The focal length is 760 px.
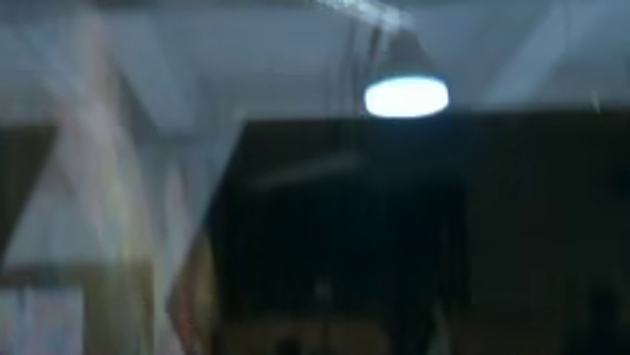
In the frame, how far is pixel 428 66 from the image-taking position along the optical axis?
0.885 m

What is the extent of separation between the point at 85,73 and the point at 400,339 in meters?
0.467

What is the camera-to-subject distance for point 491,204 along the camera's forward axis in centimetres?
86.2

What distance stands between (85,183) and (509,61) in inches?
19.67

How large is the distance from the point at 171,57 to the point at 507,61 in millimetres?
381

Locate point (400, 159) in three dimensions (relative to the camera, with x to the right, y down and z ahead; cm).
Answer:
(9.3, -1.8, 86.6)

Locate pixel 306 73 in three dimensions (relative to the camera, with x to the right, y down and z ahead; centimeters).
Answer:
(-1.2, -11.6, 87.8)

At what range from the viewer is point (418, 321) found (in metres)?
0.834

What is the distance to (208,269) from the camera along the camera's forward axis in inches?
32.82

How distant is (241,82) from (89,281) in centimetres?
28.2

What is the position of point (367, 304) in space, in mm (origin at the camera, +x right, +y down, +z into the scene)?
(56, 141, 835)

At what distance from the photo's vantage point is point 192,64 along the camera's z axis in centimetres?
87.5

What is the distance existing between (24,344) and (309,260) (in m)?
0.331

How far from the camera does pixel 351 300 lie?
2.739ft

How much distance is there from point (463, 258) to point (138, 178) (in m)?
0.373

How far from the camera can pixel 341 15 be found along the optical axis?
0.890 metres

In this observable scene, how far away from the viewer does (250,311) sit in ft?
2.714

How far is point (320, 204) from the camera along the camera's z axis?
853mm
